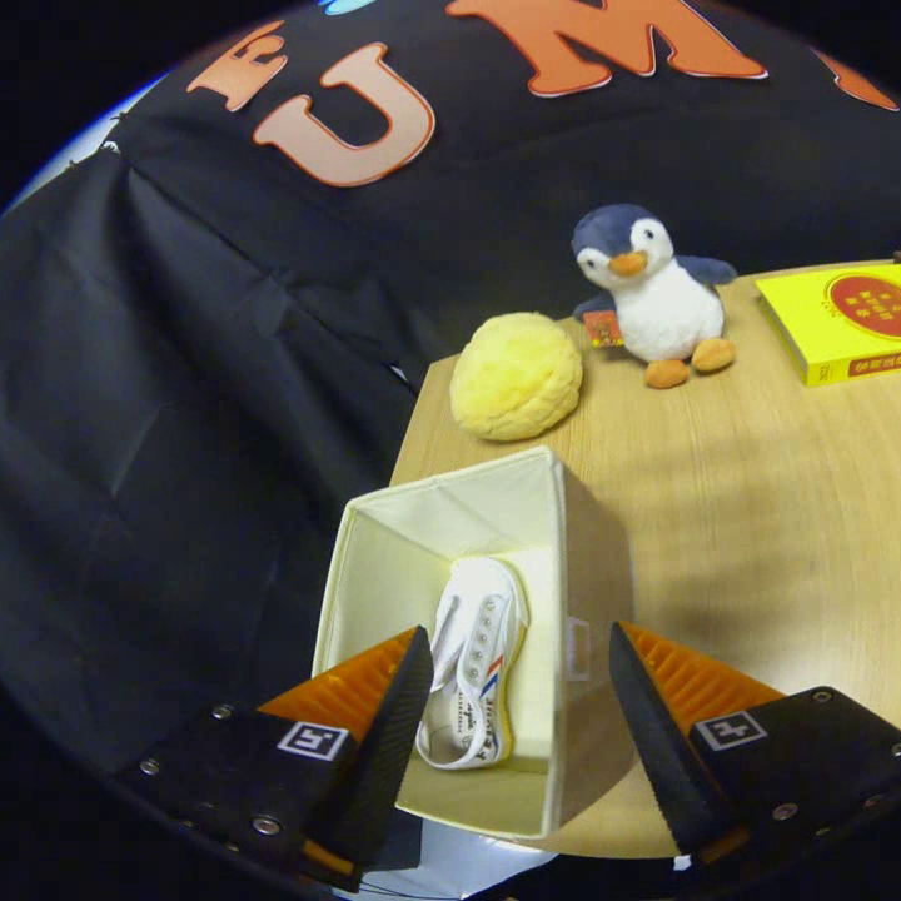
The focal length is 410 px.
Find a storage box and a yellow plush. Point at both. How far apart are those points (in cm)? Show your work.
Storage box: pixel (507, 508), depth ≈ 30.8 cm
Yellow plush: pixel (518, 367), depth ≈ 40.0 cm
Offset in the image plane ≈ 15.1 cm
Depth offset = 40.0 - 30.8 = 9.2 cm
Straight-line distance = √(offset in the image plane² + depth offset²) = √(15.1² + 9.2²) = 17.7 cm
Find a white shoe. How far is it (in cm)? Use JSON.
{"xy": [463, 733], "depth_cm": 28.6}
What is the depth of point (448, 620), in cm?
34.3
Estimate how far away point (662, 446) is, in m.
0.390
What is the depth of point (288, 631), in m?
0.739
